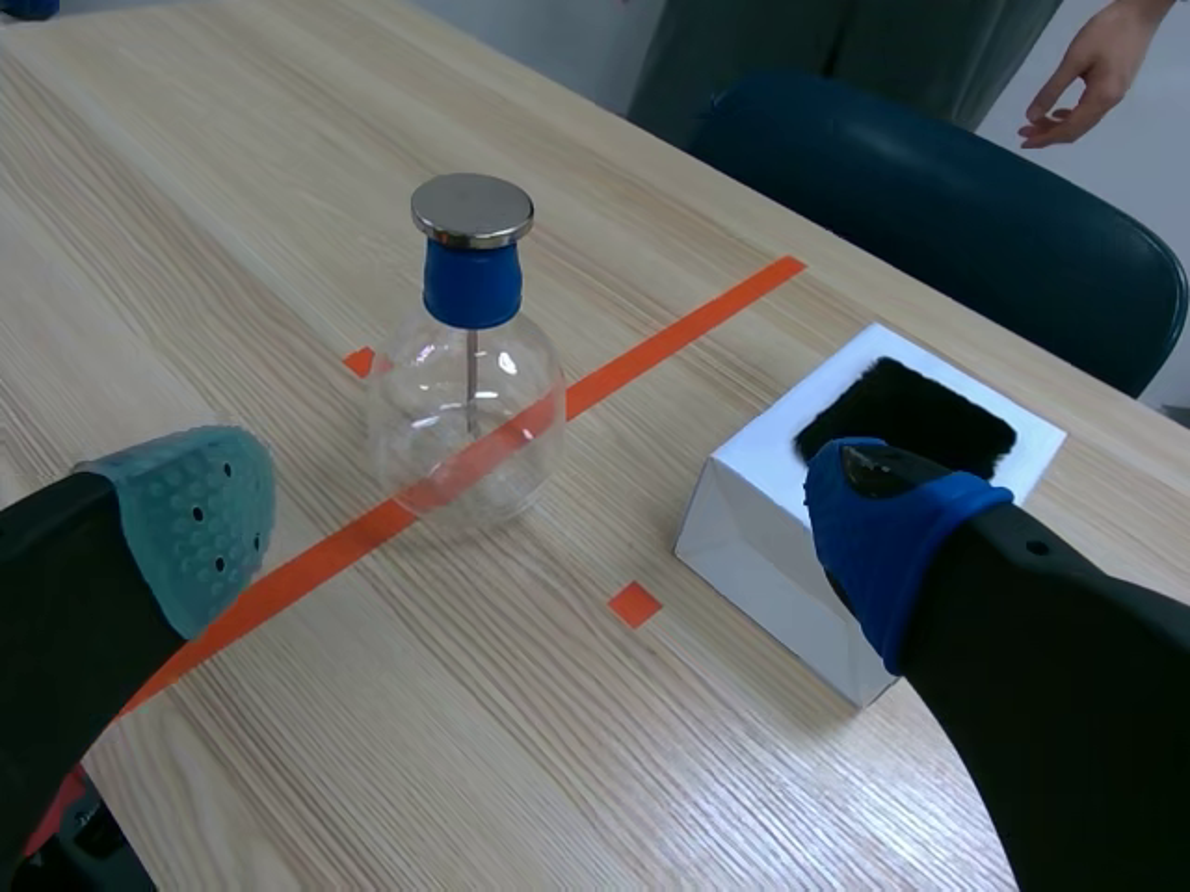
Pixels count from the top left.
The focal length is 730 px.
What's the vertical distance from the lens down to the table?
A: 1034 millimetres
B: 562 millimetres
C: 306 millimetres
C
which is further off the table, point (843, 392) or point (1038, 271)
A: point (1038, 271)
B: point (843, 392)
B
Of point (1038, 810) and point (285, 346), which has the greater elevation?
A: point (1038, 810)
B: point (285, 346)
A
